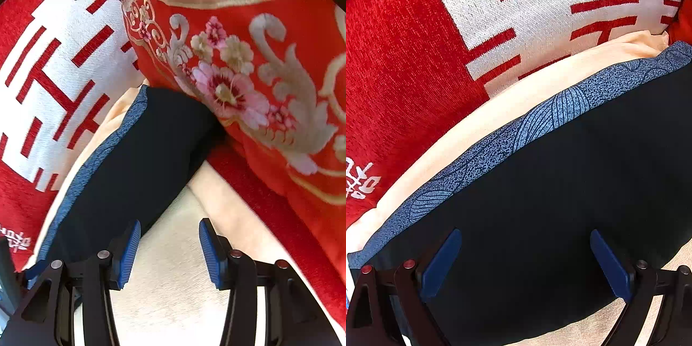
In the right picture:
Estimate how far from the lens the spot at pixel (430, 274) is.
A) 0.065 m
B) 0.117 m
A) 0.065 m
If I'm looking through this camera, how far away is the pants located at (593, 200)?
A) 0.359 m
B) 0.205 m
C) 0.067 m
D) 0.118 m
D) 0.118 m
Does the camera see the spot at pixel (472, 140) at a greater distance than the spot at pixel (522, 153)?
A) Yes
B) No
A) Yes
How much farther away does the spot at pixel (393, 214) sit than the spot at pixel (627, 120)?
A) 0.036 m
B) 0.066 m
B) 0.066 m
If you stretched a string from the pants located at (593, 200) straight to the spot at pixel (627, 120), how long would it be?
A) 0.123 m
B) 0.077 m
B) 0.077 m
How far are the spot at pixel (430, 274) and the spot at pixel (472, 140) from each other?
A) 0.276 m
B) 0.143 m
B) 0.143 m
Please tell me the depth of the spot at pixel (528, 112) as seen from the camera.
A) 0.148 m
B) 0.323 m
A) 0.148 m
